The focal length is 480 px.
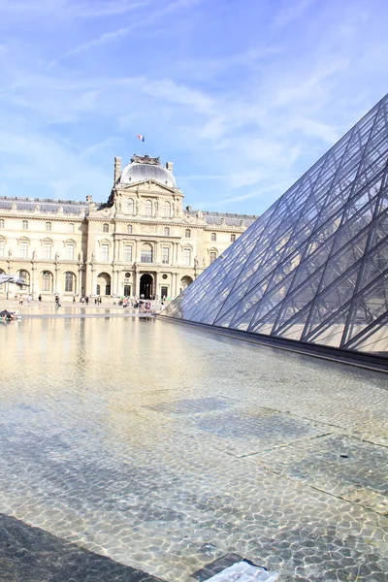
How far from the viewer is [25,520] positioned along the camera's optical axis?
300 centimetres

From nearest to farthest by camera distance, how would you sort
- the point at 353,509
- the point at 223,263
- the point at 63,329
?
the point at 353,509 < the point at 63,329 < the point at 223,263

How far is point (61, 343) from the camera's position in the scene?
12672mm

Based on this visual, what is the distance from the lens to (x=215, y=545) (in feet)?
9.07

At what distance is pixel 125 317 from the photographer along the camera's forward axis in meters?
27.2

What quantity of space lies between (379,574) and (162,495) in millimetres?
1502

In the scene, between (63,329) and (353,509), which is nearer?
(353,509)

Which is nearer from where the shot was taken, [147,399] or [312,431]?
[312,431]

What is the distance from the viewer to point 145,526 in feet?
9.75

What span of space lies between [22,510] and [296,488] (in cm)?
193

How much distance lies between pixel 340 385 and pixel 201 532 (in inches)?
197

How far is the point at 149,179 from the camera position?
62094mm

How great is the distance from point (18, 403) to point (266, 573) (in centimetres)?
428

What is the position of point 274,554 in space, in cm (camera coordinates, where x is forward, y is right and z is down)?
(269, 45, 148)

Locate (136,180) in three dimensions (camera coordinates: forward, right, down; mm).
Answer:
(63656, -7677, -14645)

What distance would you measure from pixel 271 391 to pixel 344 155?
1212 centimetres

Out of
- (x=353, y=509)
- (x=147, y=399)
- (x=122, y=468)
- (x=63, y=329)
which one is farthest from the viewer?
(x=63, y=329)

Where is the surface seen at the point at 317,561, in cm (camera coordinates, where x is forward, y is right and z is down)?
(263, 68, 149)

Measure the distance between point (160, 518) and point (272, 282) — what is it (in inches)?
472

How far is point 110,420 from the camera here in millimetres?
5301

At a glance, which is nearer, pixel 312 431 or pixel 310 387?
pixel 312 431

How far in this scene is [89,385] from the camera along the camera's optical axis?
23.5 feet

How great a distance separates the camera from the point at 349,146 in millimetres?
16719
